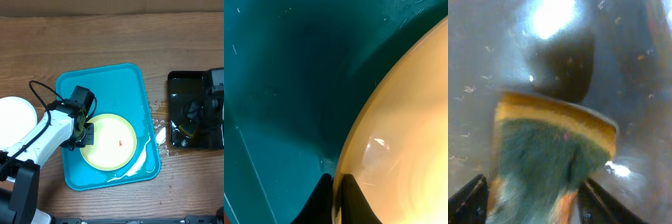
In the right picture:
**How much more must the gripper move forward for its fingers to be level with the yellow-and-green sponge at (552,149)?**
0.3in.

